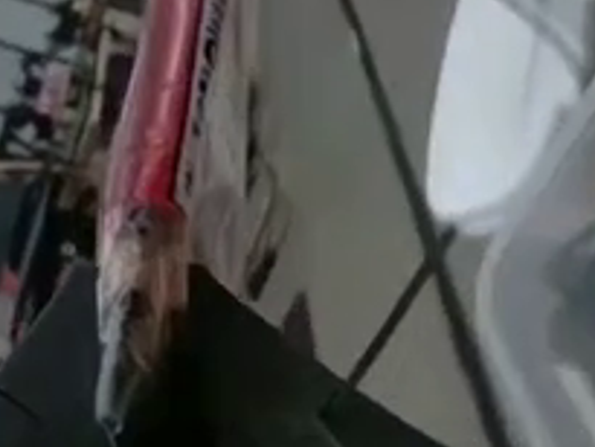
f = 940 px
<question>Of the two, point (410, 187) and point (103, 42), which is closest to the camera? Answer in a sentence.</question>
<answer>Point (410, 187) is closer.</answer>
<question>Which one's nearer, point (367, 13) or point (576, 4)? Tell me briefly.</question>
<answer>point (576, 4)</answer>
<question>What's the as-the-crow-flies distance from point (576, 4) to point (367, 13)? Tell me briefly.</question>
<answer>~2.66 m</answer>
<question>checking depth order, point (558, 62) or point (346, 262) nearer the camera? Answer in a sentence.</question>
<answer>I'd say point (558, 62).</answer>
